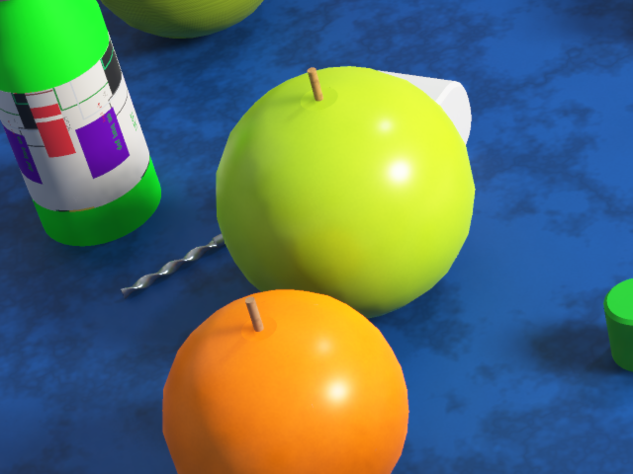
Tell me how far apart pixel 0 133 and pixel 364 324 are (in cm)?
24.2

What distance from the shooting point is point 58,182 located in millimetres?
639

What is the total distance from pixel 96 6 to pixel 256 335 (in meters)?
0.160

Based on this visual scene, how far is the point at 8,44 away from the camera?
608 millimetres

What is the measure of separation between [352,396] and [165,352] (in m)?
0.117

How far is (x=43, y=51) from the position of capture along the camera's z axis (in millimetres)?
608

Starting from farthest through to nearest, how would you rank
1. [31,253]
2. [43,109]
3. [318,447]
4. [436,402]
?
1. [31,253]
2. [43,109]
3. [436,402]
4. [318,447]

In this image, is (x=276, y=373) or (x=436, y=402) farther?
(x=436, y=402)

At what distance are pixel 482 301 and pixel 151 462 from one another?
0.360ft

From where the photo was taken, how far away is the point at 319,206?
0.551 meters

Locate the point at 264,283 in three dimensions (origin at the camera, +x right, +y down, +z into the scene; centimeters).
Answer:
(-1.5, 1.4, 57.4)

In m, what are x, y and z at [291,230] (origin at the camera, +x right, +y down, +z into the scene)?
(-0.007, -0.002, 0.556)

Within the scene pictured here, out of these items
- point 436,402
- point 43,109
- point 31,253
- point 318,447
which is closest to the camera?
point 318,447

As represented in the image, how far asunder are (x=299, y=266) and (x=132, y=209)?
0.361 ft

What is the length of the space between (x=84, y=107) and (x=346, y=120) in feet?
0.344

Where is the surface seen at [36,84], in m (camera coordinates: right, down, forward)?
(-0.087, -0.047, 0.614)

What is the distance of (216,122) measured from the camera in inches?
27.33

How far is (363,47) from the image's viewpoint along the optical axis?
710 mm

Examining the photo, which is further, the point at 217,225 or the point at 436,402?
the point at 217,225

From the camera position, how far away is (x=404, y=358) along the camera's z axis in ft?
1.906

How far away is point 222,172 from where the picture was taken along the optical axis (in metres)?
0.577

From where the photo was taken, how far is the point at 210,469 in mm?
507
